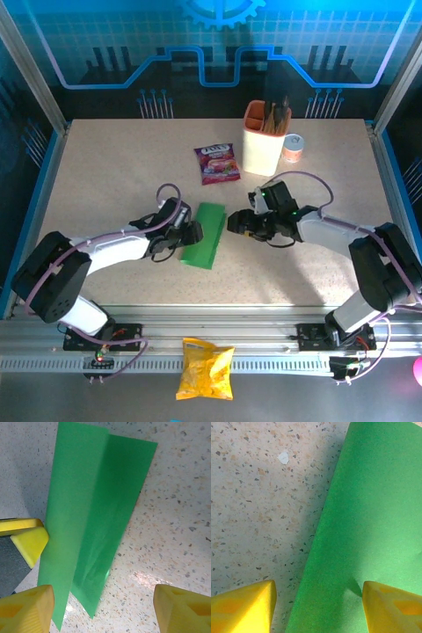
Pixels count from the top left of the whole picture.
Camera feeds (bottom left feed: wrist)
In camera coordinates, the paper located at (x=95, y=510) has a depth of 182 mm.
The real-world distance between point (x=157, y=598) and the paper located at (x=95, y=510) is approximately 114 mm.
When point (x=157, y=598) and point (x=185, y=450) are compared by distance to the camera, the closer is point (x=157, y=598).
